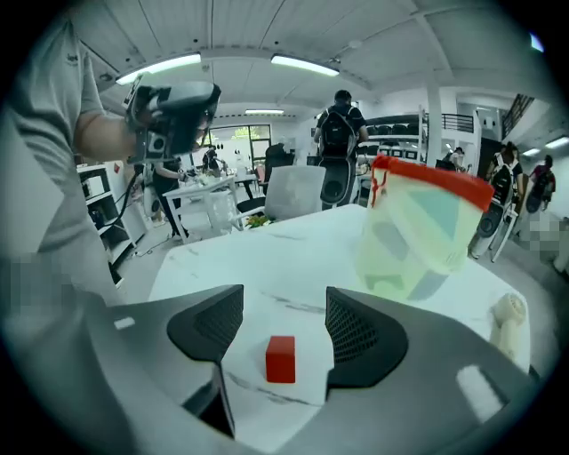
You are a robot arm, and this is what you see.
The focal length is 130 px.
Tell me the distance from the camera to the spot at 383,227.
A. 6.1 in B. 1.6 in C. 3.1 in
=> A.
How far back from the lens is the spot at 243,339?
A. 5.5 in B. 1.9 in C. 3.2 in D. 1.1 in
=> A.
What is the true 3D distance from the spot at 383,227 to the spot at 196,290?
A. 27.6 in B. 12.7 in C. 5.9 in D. 2.7 in
=> B.
I want to know how far the spot at 278,315 is from the spot at 194,114.
A. 4.2 in B. 7.3 in C. 2.4 in D. 12.7 in
=> D.
